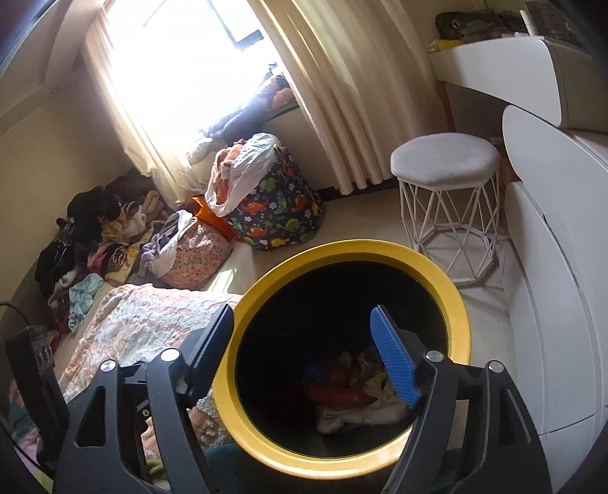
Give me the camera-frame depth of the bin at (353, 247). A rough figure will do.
0.3 m
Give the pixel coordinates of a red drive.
Not in frame
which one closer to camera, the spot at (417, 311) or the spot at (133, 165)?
The spot at (417, 311)
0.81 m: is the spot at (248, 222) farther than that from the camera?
Yes
